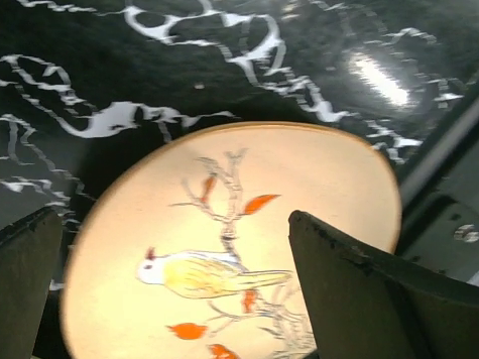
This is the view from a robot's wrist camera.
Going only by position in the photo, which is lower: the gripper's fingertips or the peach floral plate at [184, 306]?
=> the peach floral plate at [184, 306]
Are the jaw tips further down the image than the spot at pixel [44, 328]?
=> no
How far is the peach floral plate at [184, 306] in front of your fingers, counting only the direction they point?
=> 1.1cm
